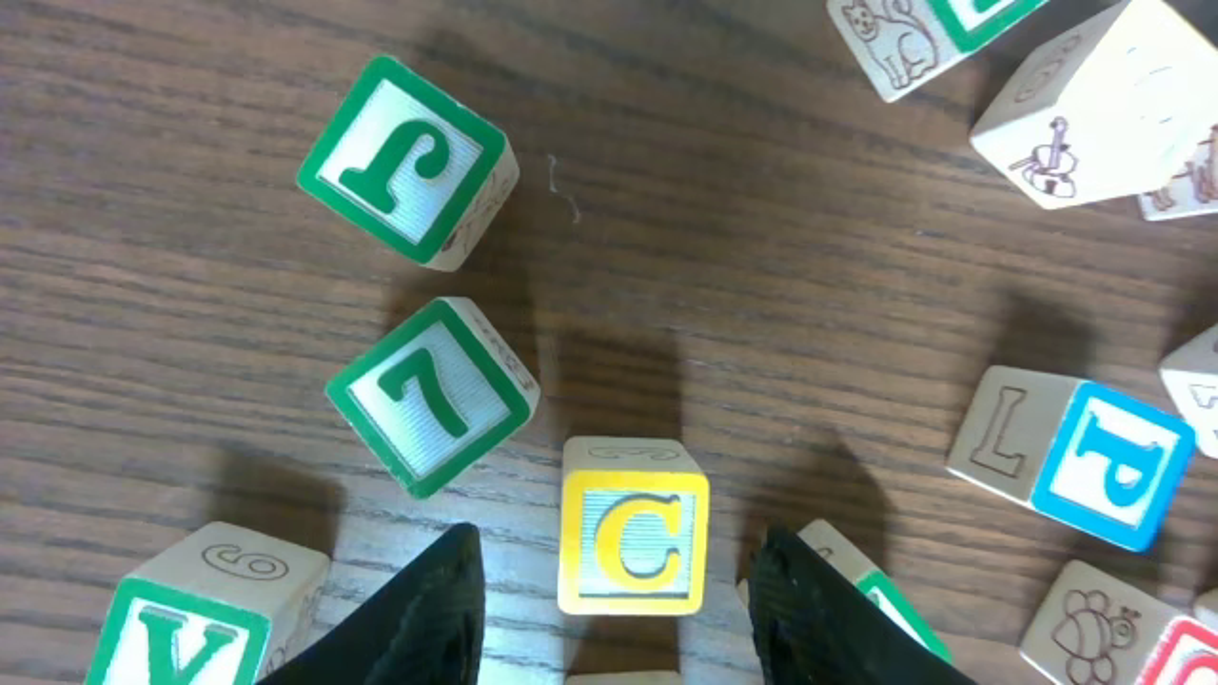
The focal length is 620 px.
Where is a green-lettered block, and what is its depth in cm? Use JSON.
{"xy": [412, 170], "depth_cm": 11.6}
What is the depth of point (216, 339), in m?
0.144
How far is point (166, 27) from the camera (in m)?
0.139
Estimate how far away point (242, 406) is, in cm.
14.6
